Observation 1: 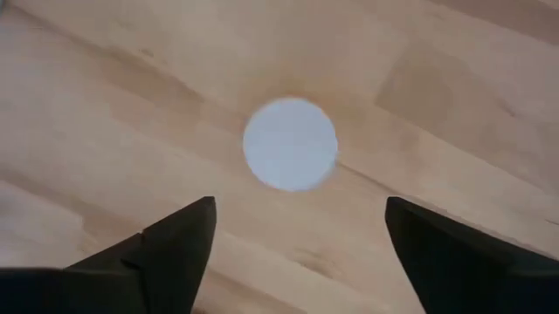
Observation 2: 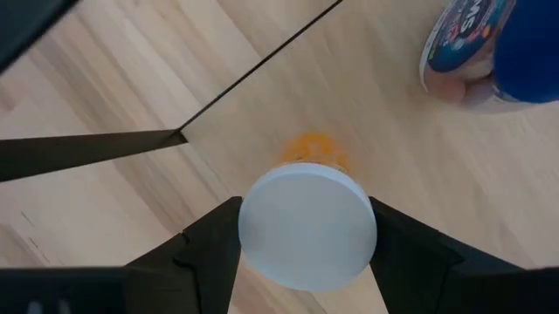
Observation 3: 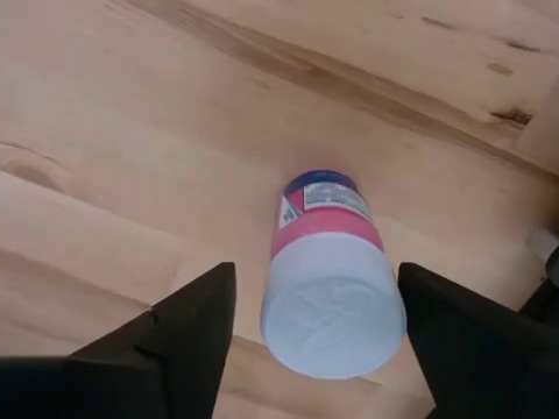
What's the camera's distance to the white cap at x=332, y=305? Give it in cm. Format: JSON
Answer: {"value_cm": 9}
